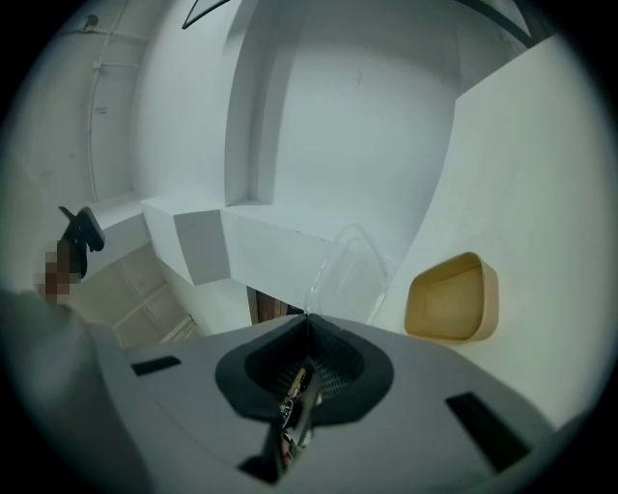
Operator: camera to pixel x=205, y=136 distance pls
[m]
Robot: 0.463 m.
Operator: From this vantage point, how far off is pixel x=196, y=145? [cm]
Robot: 49.4 cm.
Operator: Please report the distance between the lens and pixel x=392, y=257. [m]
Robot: 0.433 m.
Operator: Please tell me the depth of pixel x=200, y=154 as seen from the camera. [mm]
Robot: 508 mm.
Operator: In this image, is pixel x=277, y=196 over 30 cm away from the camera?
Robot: Yes.
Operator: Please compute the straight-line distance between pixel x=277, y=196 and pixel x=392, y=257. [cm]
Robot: 54.4 cm.
